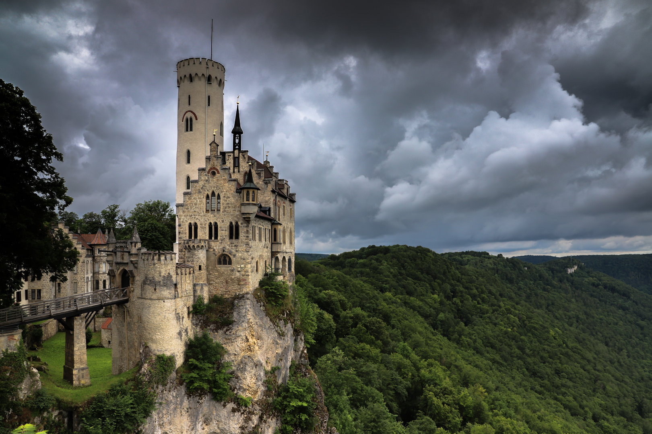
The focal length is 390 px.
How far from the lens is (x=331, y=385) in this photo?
171 feet

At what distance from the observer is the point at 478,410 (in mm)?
68125

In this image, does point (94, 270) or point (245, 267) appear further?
point (94, 270)

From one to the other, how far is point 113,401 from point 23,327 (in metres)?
14.3

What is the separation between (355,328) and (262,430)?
4277cm

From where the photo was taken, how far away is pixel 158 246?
5547 cm

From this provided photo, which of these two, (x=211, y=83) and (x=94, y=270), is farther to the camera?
(x=94, y=270)

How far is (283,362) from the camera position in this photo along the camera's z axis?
4172 cm

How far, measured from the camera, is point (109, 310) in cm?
5394

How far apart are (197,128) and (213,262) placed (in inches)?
621

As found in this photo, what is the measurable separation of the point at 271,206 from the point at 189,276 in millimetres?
13832

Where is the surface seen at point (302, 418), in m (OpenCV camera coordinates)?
(-2.39, 20.54, 39.34)

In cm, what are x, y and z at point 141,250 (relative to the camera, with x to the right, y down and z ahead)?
(-1585, 293, 3334)

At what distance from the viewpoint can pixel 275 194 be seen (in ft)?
157

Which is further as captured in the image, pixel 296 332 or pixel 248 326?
pixel 296 332

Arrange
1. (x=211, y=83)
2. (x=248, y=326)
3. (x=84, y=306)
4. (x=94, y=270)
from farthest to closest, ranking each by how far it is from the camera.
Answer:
(x=94, y=270)
(x=211, y=83)
(x=248, y=326)
(x=84, y=306)

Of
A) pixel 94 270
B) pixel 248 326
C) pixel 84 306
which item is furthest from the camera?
pixel 94 270

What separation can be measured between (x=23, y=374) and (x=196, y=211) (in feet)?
64.3

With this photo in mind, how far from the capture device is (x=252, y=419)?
116 ft

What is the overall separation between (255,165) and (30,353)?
28.6 m

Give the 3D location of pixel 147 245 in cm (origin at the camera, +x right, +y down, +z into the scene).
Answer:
(-2517, 405, 5450)

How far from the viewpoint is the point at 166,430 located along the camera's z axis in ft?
102

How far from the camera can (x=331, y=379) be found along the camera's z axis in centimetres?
5275
